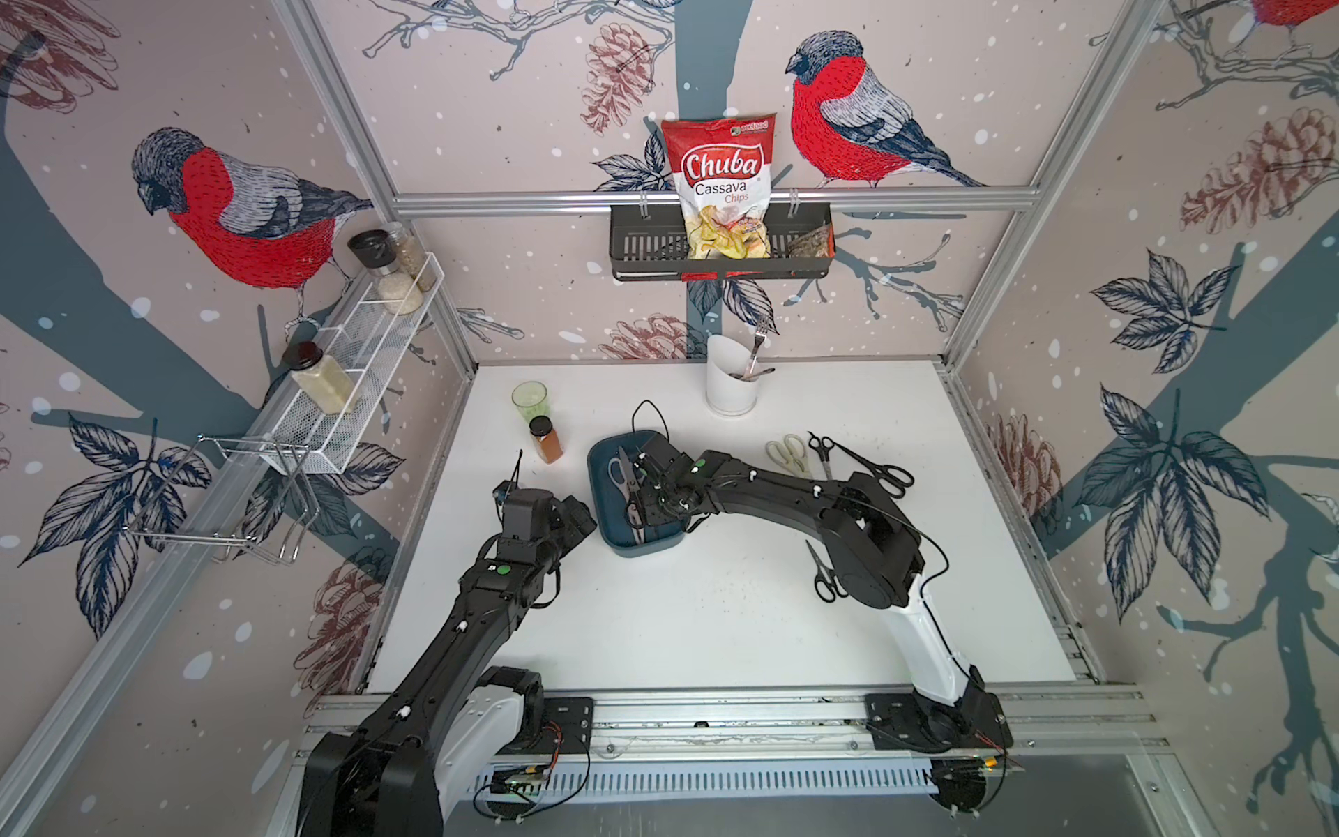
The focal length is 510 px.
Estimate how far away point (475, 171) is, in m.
0.923
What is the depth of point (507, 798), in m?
0.705
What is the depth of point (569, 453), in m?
1.082
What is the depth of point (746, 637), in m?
0.836
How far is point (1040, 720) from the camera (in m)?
0.763
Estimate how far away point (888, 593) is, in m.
0.539
